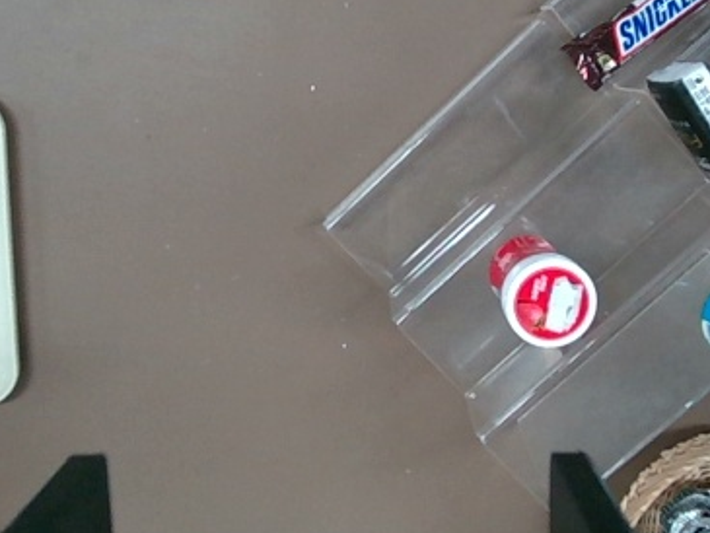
1. How far does the surface at (528,39) sit from the surface at (695,526)? Tell me briefly.
They're about 39.2 centimetres apart.
2. What's the distance from my viewpoint to the surface at (664,218)? Tell me briefly.
Its depth is about 59.2 centimetres.
3. Check whether the distance from the camera to the surface at (286,201) is below 40 centimetres.
No.
4. What is the distance between the surface at (286,201) and the surface at (664,218), measured point to point? Tell me briefly.
Best guess: 29.5 centimetres.
5. For the log: distance between the surface at (380,452) and the surface at (391,362)? Tell me briefly.
The distance is about 7.8 centimetres.
